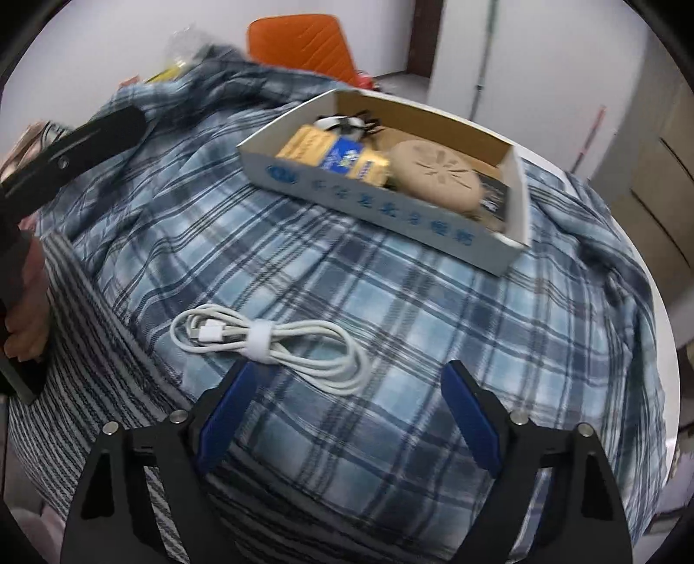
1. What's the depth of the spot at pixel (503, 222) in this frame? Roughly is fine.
It's 19 centimetres away.
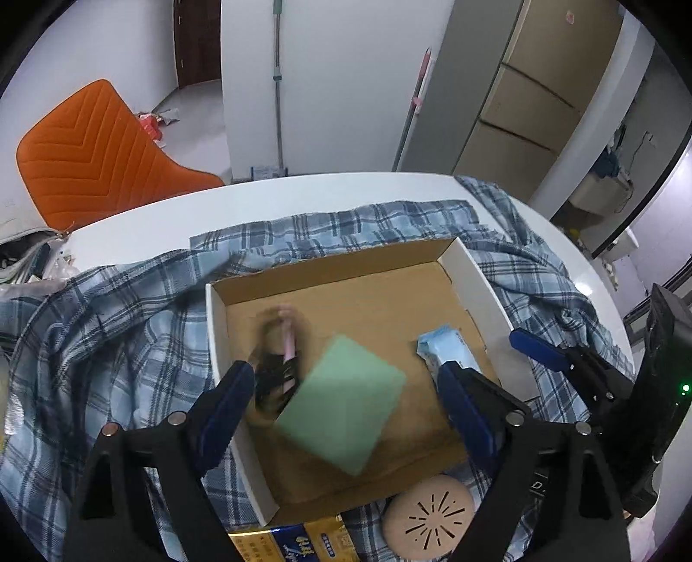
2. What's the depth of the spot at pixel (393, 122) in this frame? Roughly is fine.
It's 114 centimetres away.
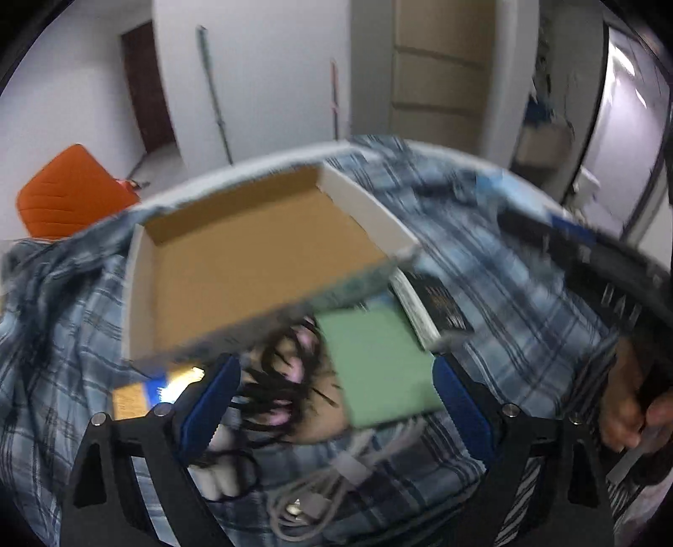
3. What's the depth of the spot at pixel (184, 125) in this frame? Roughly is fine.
It's 96 centimetres away.
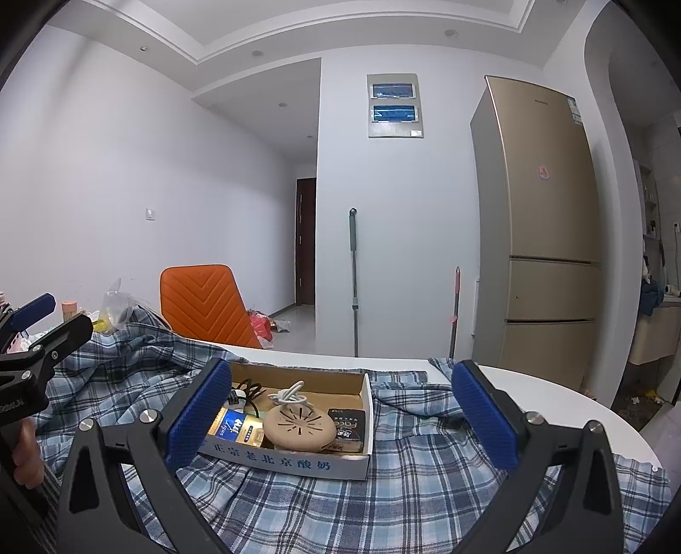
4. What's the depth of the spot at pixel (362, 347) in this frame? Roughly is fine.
It's 152 centimetres away.
